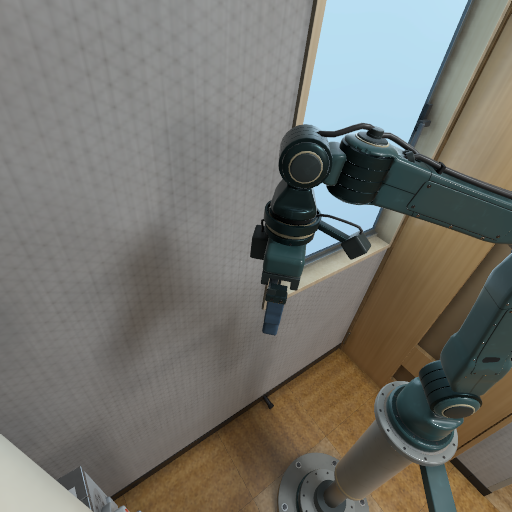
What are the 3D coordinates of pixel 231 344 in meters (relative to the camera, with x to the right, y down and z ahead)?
(-0.084, 0.304, 1.041)

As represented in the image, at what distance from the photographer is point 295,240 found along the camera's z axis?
358mm

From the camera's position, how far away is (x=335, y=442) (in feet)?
4.849

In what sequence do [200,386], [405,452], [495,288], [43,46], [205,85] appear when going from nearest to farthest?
[43,46] < [495,288] < [205,85] < [405,452] < [200,386]

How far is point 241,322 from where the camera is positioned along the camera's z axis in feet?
3.257

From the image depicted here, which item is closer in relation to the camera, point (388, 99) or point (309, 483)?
point (388, 99)

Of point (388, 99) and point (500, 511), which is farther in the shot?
point (500, 511)

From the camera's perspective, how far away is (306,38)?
53.6cm

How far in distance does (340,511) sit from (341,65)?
1483mm

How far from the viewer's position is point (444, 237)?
3.775ft

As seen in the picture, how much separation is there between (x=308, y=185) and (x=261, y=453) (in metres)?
1.478

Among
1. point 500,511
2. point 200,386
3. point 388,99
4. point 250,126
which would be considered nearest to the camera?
point 250,126

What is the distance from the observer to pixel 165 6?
39.4 cm

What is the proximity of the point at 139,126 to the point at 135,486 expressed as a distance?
1.457 metres

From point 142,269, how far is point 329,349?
4.729 ft

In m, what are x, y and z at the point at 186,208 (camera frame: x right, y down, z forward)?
(-0.137, -0.094, 0.600)

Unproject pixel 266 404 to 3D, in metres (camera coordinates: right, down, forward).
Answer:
(0.055, 0.775, 1.584)

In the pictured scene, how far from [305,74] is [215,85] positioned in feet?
0.610

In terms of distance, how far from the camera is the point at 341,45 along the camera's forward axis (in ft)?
2.271

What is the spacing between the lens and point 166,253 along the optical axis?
637 mm

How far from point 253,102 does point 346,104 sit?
0.382 metres

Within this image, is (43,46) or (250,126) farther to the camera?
(250,126)

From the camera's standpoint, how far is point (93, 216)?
500 millimetres
